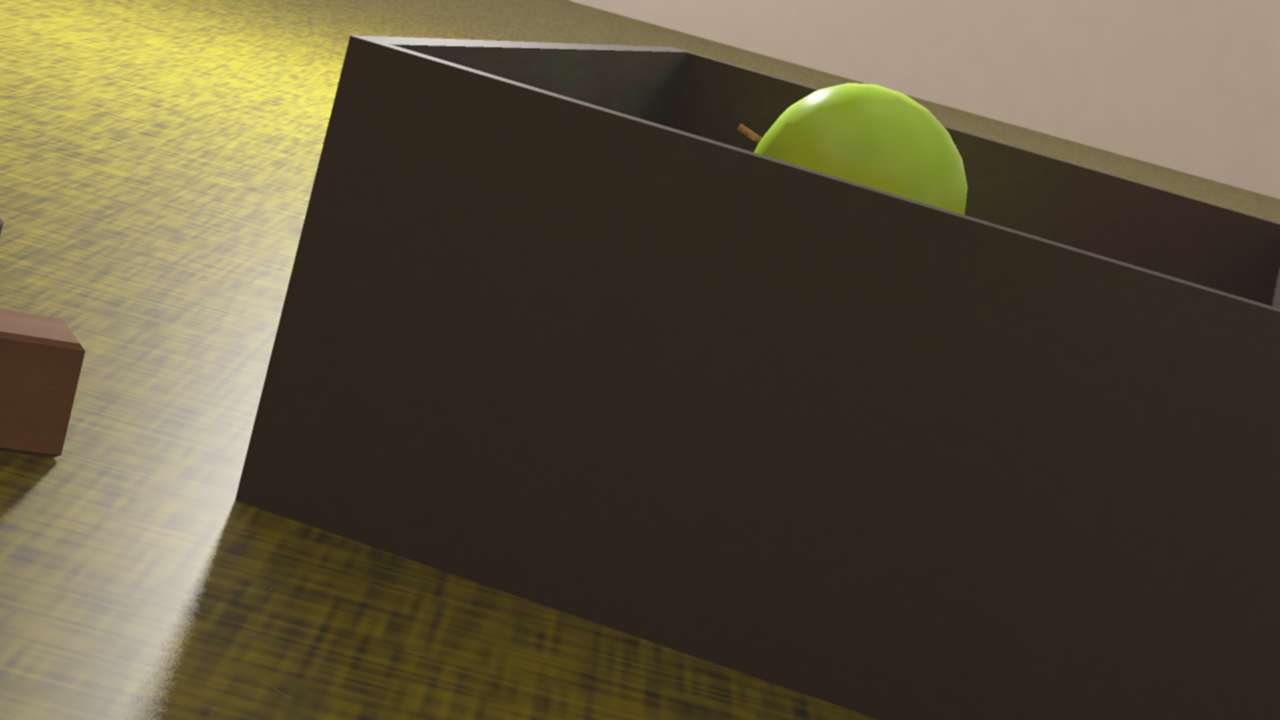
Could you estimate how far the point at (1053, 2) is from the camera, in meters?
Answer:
3.94 m
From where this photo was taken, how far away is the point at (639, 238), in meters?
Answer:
0.52 m
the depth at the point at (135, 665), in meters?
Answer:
0.43 m
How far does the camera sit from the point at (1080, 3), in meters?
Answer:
3.94 m
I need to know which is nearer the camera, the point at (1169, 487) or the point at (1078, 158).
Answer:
The point at (1169, 487)
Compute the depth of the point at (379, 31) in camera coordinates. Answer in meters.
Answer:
2.12 m
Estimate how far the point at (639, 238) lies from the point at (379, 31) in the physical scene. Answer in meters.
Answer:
1.64 m
